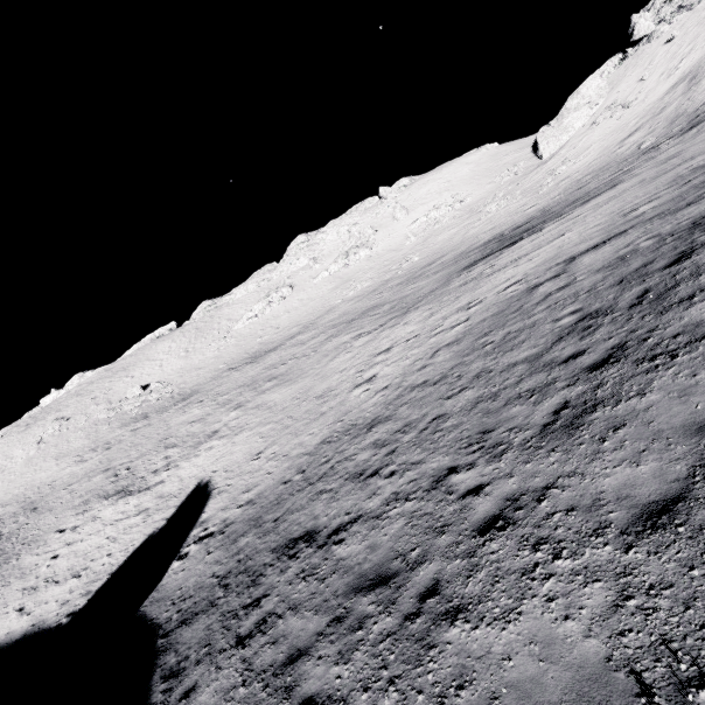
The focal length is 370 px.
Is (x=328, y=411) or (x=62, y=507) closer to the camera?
(x=328, y=411)

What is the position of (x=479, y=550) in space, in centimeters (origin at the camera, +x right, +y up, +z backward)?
(190, -296, -553)

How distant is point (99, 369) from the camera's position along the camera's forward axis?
7291 cm

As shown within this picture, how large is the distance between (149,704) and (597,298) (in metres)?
14.7

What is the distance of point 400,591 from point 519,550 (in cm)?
209

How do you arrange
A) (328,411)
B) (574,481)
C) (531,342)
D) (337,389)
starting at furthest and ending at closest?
(337,389), (328,411), (531,342), (574,481)

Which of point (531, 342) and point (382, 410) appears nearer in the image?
point (531, 342)

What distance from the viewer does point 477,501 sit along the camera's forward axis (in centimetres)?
655

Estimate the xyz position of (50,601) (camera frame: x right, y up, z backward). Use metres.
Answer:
(-15.13, -12.50, -18.51)

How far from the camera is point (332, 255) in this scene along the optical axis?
71.9m

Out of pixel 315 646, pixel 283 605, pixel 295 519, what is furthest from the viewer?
pixel 295 519

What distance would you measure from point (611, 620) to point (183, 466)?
1088 inches

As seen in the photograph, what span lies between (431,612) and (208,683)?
5412 mm

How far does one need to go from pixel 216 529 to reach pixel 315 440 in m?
5.65

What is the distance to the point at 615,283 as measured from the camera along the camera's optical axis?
10512mm

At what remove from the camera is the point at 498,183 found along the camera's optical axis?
57.1 m

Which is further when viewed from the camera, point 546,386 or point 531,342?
point 531,342

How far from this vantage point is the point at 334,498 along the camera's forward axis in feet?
36.0

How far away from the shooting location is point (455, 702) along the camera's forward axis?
12.9 feet

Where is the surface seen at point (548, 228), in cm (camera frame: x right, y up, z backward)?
(1275, 810, -2449)

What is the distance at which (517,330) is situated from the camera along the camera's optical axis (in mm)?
12271

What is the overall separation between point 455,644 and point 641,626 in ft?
6.69

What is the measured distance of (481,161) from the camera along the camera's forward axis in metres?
68.7
